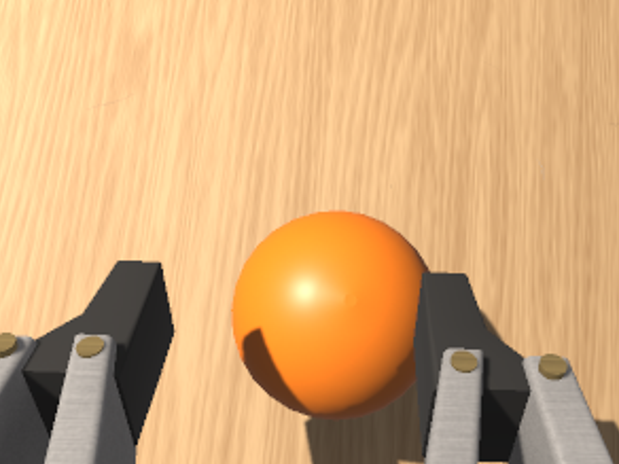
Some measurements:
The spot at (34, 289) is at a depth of 8 in.
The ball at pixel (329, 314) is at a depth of 6 in.
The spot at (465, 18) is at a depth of 9 in.
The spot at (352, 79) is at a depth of 9 in.
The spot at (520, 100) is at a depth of 9 in.
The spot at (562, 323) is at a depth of 8 in.
